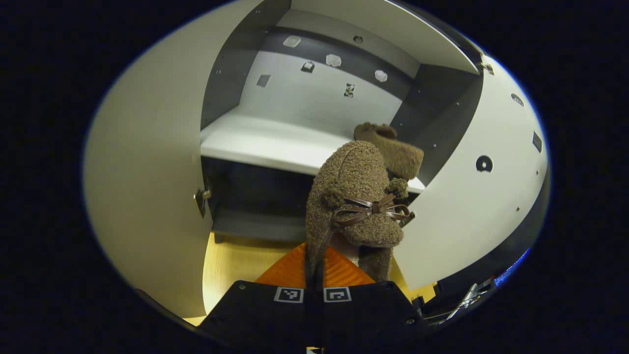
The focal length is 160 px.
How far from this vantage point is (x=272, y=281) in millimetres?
76

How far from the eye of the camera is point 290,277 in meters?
0.084

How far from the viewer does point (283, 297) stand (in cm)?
5.7

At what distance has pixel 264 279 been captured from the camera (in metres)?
0.078
